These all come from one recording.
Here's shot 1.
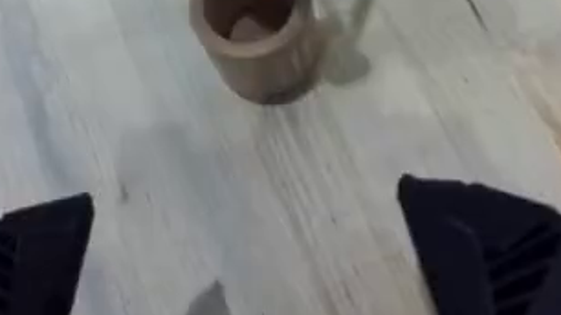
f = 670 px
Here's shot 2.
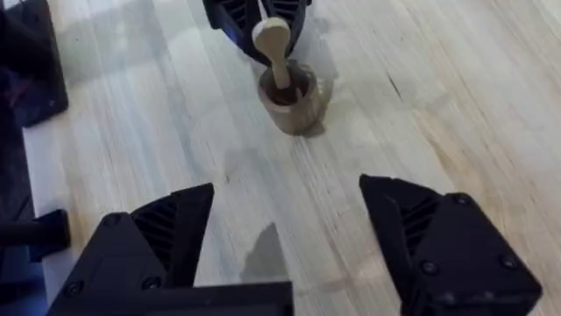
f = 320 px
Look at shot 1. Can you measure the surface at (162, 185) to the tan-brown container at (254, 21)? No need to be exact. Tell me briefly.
Roughly 0.10 metres in a straight line.
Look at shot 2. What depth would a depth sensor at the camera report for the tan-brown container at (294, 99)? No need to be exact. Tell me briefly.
The depth is 0.31 metres.
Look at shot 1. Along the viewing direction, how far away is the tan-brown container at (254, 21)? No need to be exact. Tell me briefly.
0.36 metres.
